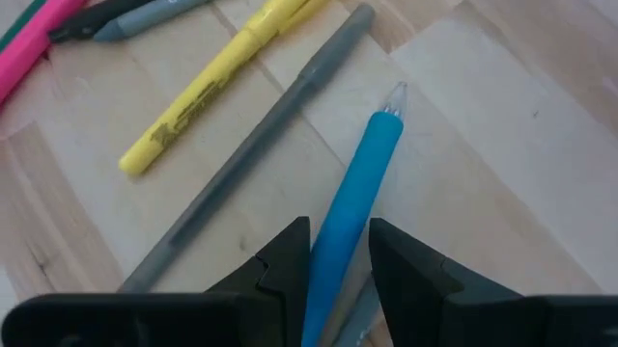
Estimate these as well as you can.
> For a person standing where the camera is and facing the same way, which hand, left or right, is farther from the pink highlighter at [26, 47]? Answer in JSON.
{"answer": "right"}
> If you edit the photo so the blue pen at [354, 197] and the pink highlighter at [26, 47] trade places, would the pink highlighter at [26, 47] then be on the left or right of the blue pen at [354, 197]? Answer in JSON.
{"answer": "right"}
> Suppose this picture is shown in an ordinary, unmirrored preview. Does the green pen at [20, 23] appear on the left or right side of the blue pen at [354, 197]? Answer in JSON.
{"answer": "left"}
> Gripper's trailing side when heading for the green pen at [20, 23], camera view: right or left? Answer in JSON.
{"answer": "right"}
